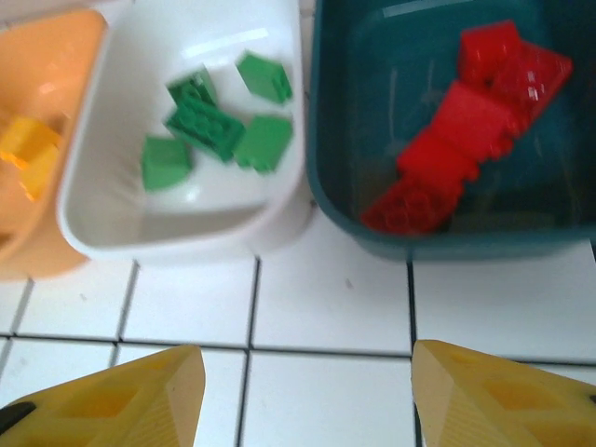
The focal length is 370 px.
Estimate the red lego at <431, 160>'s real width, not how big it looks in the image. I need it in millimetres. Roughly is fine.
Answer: 41 mm.
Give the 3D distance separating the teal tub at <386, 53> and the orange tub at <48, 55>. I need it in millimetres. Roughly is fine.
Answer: 327 mm.
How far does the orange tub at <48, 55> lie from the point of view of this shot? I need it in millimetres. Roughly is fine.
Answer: 362 mm.
